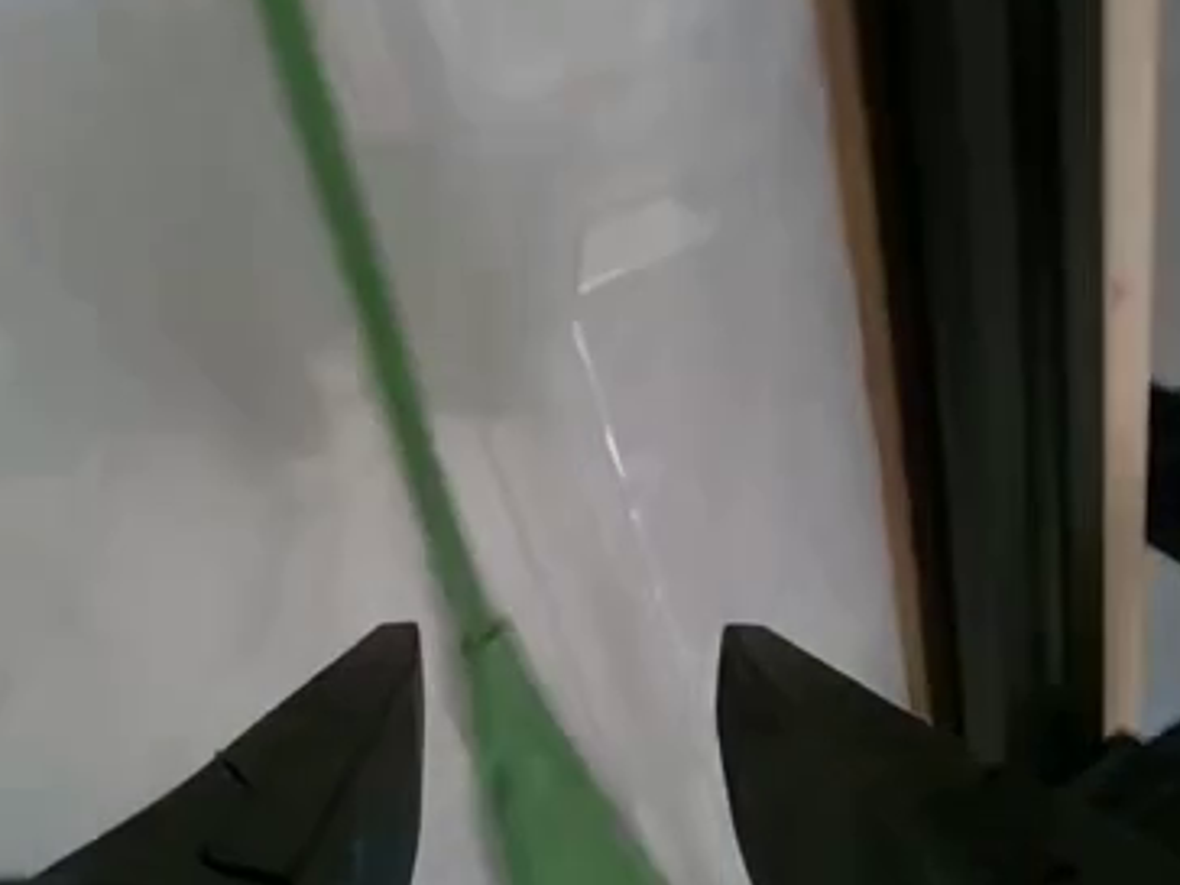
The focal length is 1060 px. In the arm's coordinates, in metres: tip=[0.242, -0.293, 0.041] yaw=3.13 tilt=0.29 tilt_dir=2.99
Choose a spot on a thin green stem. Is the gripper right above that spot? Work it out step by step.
Thin green stem: at (410, 439)
Going straight down, the gripper lands at: (472, 531)
Gap right in the picture ≈ -0.008 m
Gap up in the picture ≈ 0.014 m
Picture right, in the arm's axes = (cos(yaw), sin(yaw)) = (cos(3.13), sin(3.13)) = (-1.000, 0.012)
Picture up, in the arm's axes = (-sin(yaw), cos(yaw)) = (-0.012, -1.000)
Move = gap right * picture right + gap up * picture up = -0.008 * (-1.000, 0.012) + 0.014 * (-0.012, -1.000) = (0.008, -0.014) m
New position = tip + move = (0.242, -0.293) + (0.008, -0.014) = (0.250, -0.307) m
Distance to move = sqrt(0.008^2 + (-0.014)^2) = 0.016 m
Lined up (within 0.02 m)? 0.016 < 0.02, so yes
